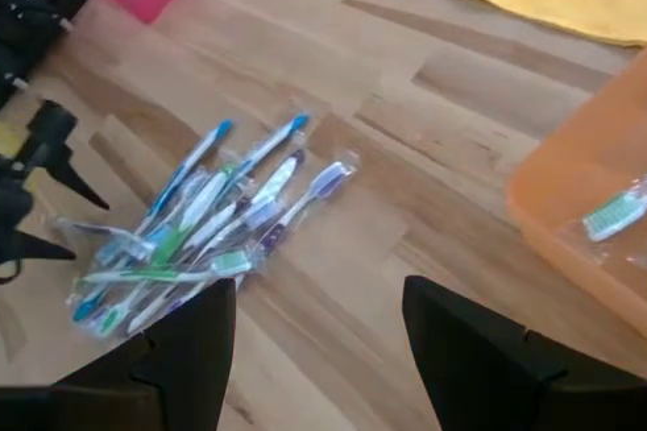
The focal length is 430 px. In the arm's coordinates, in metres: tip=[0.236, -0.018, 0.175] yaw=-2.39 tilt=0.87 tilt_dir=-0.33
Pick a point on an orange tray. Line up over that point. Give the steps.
Orange tray: at (630, 128)
Where the gripper would land: (450, 349)
Error right in the image ≈ 0.120 m
Error up in the image ≈ 0.126 m
Image right, in the arm's axes = (cos(yaw), sin(yaw)) = (cos(-2.39), sin(-2.39)) = (-0.731, -0.683)
Image up, in the arm's axes = (-sin(yaw), cos(yaw)) = (0.683, -0.731)
Move = error right * image right + error up * image up = 0.120 * (-0.731, -0.683) + 0.126 * (0.683, -0.731) = (-0.002, -0.174) m
Goal = tip + move = (0.236, -0.018) + (-0.002, -0.174) = (0.234, -0.192) m
Distance to move = sqrt((-0.002)^2 + (-0.174)^2) = 0.174 m
Lined up before the move (within 0.02 m)? 0.174 >= 0.02, so no
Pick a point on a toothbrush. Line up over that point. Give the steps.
Toothbrush: at (630, 203)
Where the gripper would land: (450, 349)
Error right in the image ≈ 0.107 m
Error up in the image ≈ 0.075 m
Image right, in the arm's axes = (cos(yaw), sin(yaw)) = (cos(-2.39), sin(-2.39)) = (-0.731, -0.683)
Image up, in the arm's axes = (-sin(yaw), cos(yaw)) = (0.683, -0.731)
Move = error right * image right + error up * image up = 0.107 * (-0.731, -0.683) + 0.075 * (0.683, -0.731) = (-0.027, -0.128) m
Goal = tip + move = (0.236, -0.018) + (-0.027, -0.128) = (0.209, -0.146) m
Distance to move = sqrt((-0.027)^2 + (-0.128)^2) = 0.131 m
Lined up before the move (within 0.02 m)? 0.131 >= 0.02, so no
